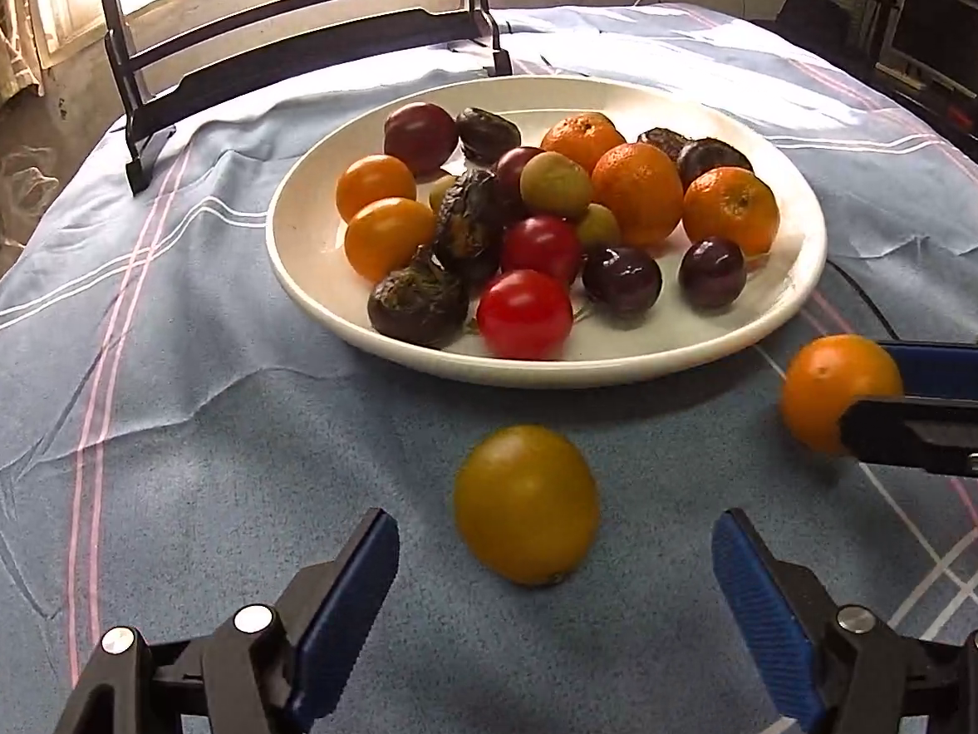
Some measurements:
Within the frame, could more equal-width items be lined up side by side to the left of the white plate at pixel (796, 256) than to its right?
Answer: yes
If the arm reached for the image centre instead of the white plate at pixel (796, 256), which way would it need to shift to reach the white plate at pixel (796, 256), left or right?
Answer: right
